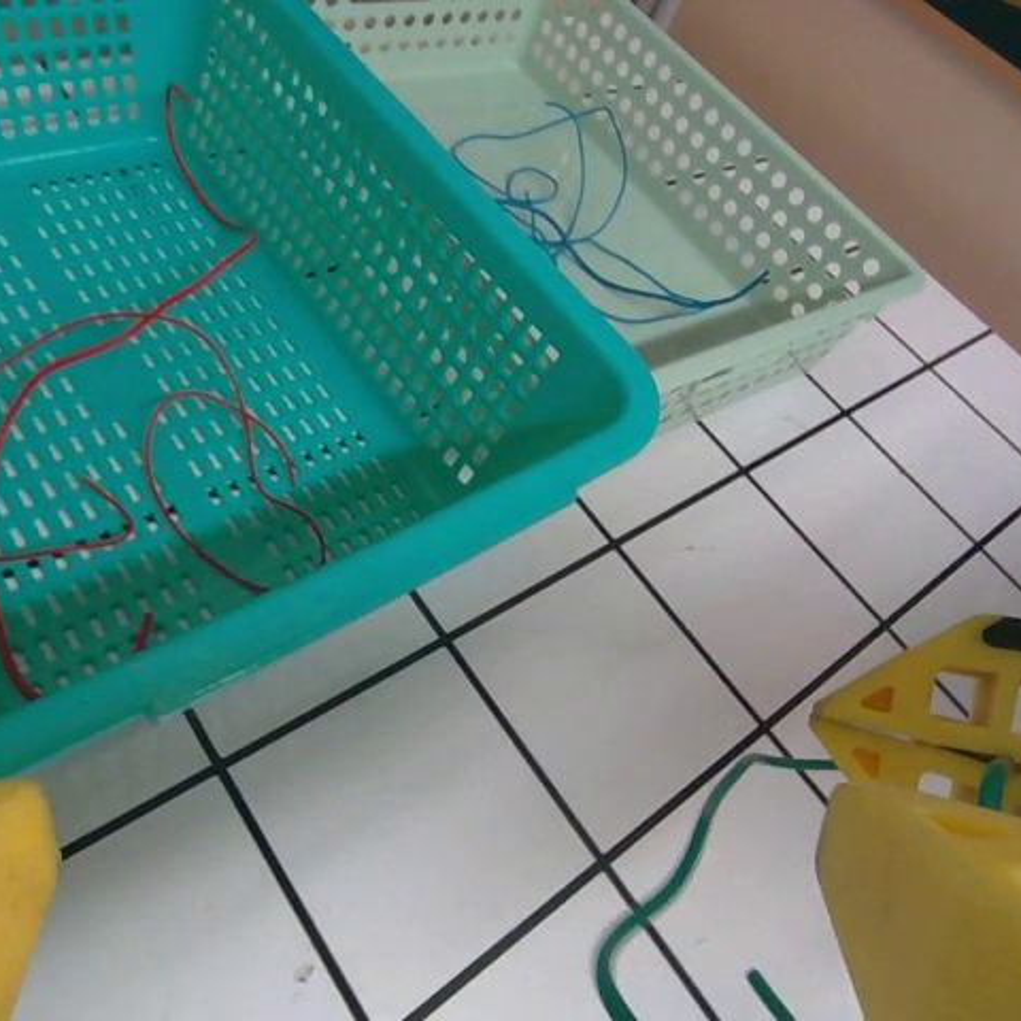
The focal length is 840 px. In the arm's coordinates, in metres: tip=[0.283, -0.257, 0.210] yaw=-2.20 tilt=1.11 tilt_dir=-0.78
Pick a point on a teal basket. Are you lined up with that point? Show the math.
Teal basket: pixel (452, 362)
Spot straight below the gripper: (246, 1010)
Error right in the image ~ 0.049 m
Error up in the image ~ 0.228 m
Image right, in the arm's axes = (cos(yaw), sin(yaw)) = (cos(-2.20), sin(-2.20)) = (-0.589, -0.808)
Image up, in the arm's axes = (-sin(yaw), cos(yaw)) = (0.808, -0.589)
Move = error right * image right + error up * image up = 0.049 * (-0.589, -0.808) + 0.228 * (0.808, -0.589) = (0.155, -0.174) m
New position = tip + move = (0.283, -0.257) + (0.155, -0.174) = (0.438, -0.431) m
Length of the move = sqrt(0.155**2 + (-0.174)**2) = 0.233 m
Lined up (within 0.02 m)? 0.233 >= 0.02, so no
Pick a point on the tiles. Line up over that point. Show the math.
Tiles: pixel (600, 660)
Spot straight below the gripper: (246, 1010)
Error right in the image ~ 0.129 m
Error up in the image ~ 0.130 m
Image right, in the arm's axes = (cos(yaw), sin(yaw)) = (cos(-2.20), sin(-2.20)) = (-0.589, -0.808)
Image up, in the arm's axes = (-sin(yaw), cos(yaw)) = (0.808, -0.589)
Move = error right * image right + error up * image up = 0.129 * (-0.589, -0.808) + 0.130 * (0.808, -0.589) = (0.029, -0.181) m
New position = tip + move = (0.283, -0.257) + (0.029, -0.181) = (0.312, -0.438) m
Length of the move = sqrt(0.029**2 + (-0.181)**2) = 0.183 m
Lined up to begin with (within 0.02 m)? 0.183 >= 0.02, so no
